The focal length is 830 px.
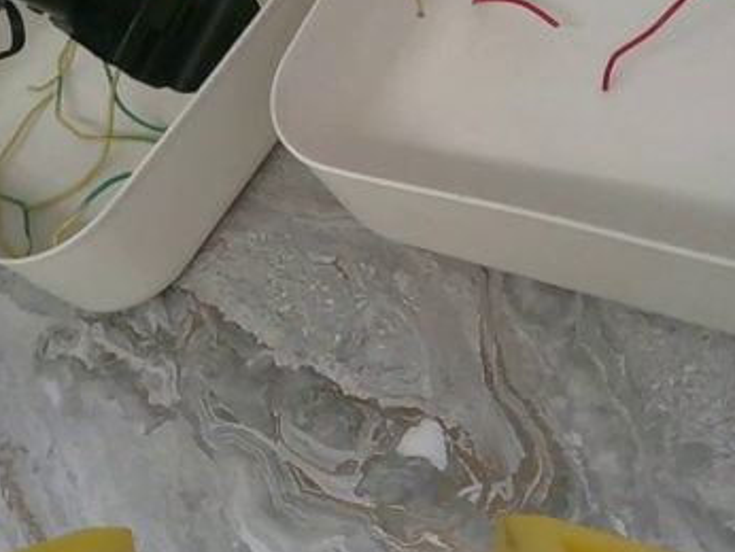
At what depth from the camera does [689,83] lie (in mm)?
363

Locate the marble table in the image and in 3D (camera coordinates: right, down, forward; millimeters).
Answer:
(260, 440), at (-47, 71, 361)

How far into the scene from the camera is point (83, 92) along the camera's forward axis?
517 millimetres

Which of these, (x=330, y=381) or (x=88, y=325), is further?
(x=88, y=325)

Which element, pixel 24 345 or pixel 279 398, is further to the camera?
pixel 24 345

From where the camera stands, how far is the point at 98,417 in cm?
39.7

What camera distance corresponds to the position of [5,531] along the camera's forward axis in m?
0.386

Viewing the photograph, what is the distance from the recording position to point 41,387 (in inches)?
16.52

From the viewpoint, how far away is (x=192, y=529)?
1.154ft

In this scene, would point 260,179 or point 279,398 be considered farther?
point 260,179

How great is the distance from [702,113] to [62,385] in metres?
0.326

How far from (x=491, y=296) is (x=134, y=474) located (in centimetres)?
18.0

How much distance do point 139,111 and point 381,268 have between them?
0.668ft

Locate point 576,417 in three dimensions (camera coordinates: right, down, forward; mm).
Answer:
(78, 53, 319)

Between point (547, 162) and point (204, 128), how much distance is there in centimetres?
15.4

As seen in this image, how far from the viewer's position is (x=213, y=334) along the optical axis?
15.59 inches

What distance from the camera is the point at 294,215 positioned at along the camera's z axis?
1.354ft

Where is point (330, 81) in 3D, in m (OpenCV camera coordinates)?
(-0.017, -0.089, 0.377)
